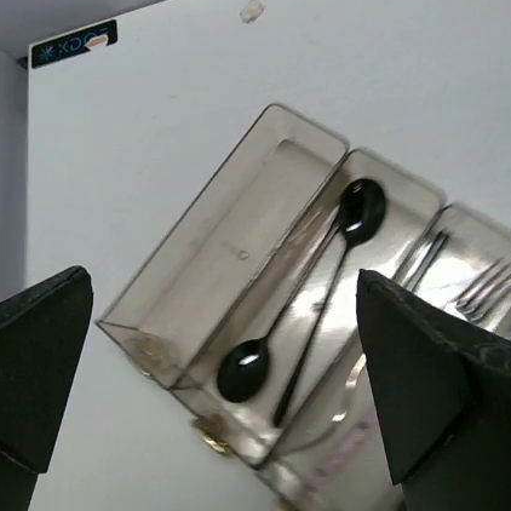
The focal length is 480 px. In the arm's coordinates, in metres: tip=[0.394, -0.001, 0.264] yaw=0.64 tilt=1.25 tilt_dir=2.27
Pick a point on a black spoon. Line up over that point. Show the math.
Black spoon: pixel (243, 371)
Spot straight below the gripper: (292, 354)
Error right in the image: about -0.034 m
Error up in the image: about -0.014 m
Image right, in the arm's axes = (cos(yaw), sin(yaw)) = (cos(0.64), sin(0.64)) = (0.802, 0.597)
Image up, in the arm's axes = (-sin(yaw), cos(yaw)) = (-0.597, 0.802)
Move = error right * image right + error up * image up = -0.034 * (0.802, 0.597) + (-0.014) * (-0.597, 0.802) = (-0.019, -0.032) m
Target = tip + move = (0.394, -0.001) + (-0.019, -0.032) = (0.375, -0.033) m
Distance to move = sqrt((-0.019)^2 + (-0.032)^2) = 0.037 m
Already lined up (within 0.02 m)? 0.037 >= 0.02, so no
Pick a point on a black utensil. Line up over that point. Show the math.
Black utensil: pixel (362, 201)
Spot straight below the gripper: (292, 354)
Error right in the image: about 0.064 m
Error up in the image: about 0.117 m
Image right, in the arm's axes = (cos(yaw), sin(yaw)) = (cos(0.64), sin(0.64)) = (0.802, 0.597)
Image up, in the arm's axes = (-sin(yaw), cos(yaw)) = (-0.597, 0.802)
Move = error right * image right + error up * image up = 0.064 * (0.802, 0.597) + 0.117 * (-0.597, 0.802) = (-0.019, 0.132) m
Target = tip + move = (0.394, -0.001) + (-0.019, 0.132) = (0.375, 0.131) m
Distance to move = sqrt((-0.019)^2 + 0.132^2) = 0.133 m
Already lined up (within 0.02 m)? 0.133 >= 0.02, so no
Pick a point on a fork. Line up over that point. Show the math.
Fork: pixel (497, 281)
Spot straight below the gripper: (292, 354)
Error right in the image: about 0.159 m
Error up in the image: about 0.050 m
Image right, in the arm's axes = (cos(yaw), sin(yaw)) = (cos(0.64), sin(0.64)) = (0.802, 0.597)
Image up, in the arm's axes = (-sin(yaw), cos(yaw)) = (-0.597, 0.802)
Move = error right * image right + error up * image up = 0.159 * (0.802, 0.597) + 0.050 * (-0.597, 0.802) = (0.098, 0.135) m
Target = tip + move = (0.394, -0.001) + (0.098, 0.135) = (0.492, 0.134) m
Distance to move = sqrt(0.098^2 + 0.135^2) = 0.167 m
Already lined up (within 0.02 m)? 0.167 >= 0.02, so no
